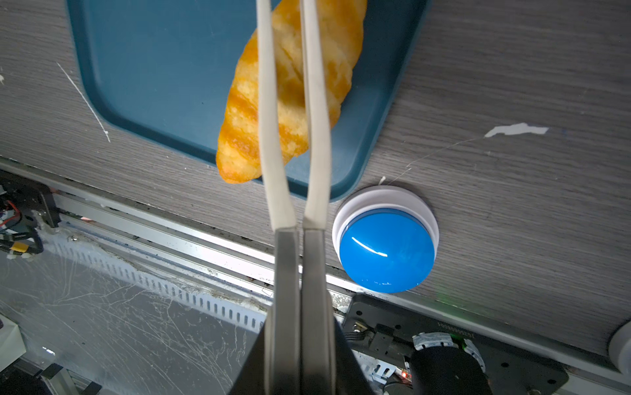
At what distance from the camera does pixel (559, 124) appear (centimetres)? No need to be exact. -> 14 centimeters
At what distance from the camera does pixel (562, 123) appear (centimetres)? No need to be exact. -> 14 centimeters
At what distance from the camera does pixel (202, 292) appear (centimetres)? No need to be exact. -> 29 centimeters
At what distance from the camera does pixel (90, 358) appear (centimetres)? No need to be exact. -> 47 centimeters
